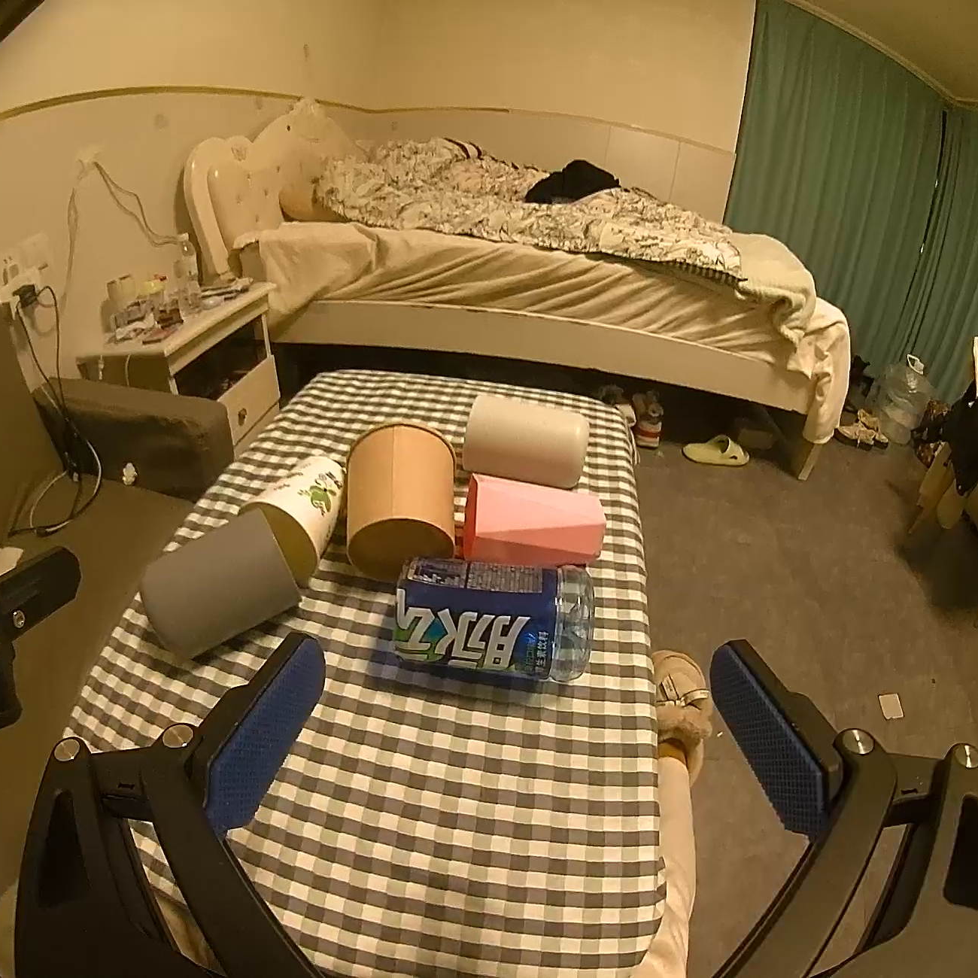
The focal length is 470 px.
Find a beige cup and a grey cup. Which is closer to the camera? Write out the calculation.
Beige cup: at (524, 441), depth ≈ 38.1 cm
Grey cup: at (220, 591), depth ≈ 23.5 cm
Depths: 23.5 < 38.1
Closer to the camera: grey cup
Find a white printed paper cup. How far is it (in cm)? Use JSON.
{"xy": [302, 508], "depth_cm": 28.7}
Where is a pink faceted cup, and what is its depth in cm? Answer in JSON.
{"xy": [532, 520], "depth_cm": 31.3}
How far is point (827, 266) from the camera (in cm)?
220.7
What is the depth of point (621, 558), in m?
0.366
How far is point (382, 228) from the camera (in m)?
1.169
